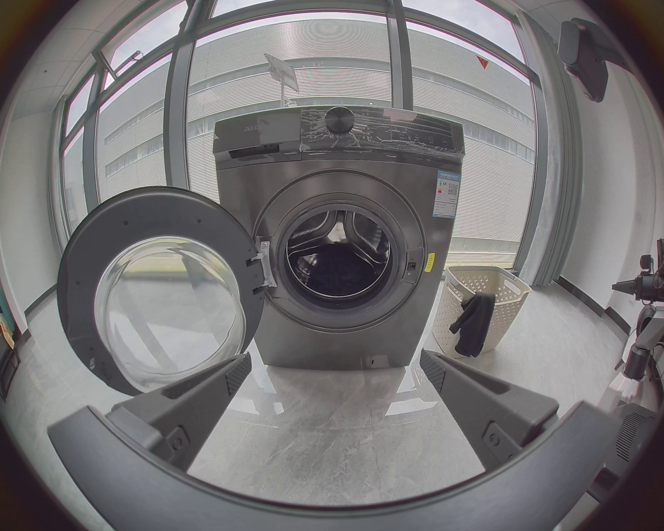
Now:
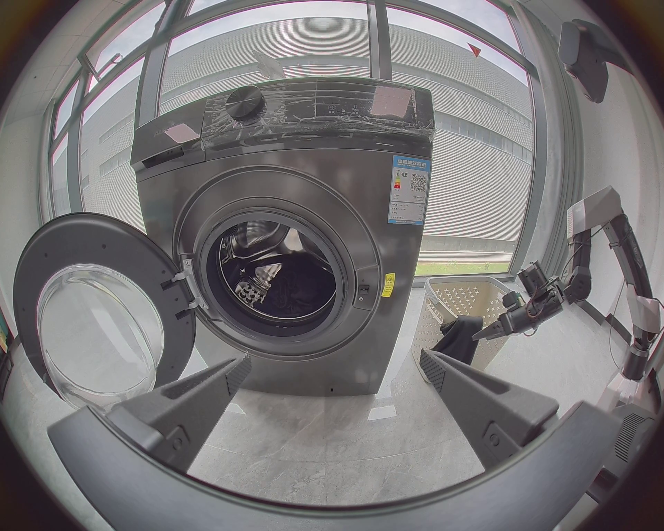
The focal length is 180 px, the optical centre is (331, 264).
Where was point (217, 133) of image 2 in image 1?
[315, 140]
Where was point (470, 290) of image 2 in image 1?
[481, 278]
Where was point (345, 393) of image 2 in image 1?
[382, 366]
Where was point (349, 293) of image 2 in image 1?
[401, 269]
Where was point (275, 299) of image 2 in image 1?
[326, 281]
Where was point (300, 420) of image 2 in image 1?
[343, 392]
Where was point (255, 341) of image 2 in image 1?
[315, 316]
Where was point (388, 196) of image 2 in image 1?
[433, 197]
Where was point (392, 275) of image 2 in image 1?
[433, 255]
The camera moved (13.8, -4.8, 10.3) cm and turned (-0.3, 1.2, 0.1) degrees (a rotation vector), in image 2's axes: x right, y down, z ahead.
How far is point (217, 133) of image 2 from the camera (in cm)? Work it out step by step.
Same point in image 1: (315, 140)
Lens distortion: too large to triangulate
Depth by eye ≈ 21.3 cm
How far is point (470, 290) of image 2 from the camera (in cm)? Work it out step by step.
Same point in image 1: (481, 278)
Lens distortion: too large to triangulate
Depth by eye ≈ 65.1 cm
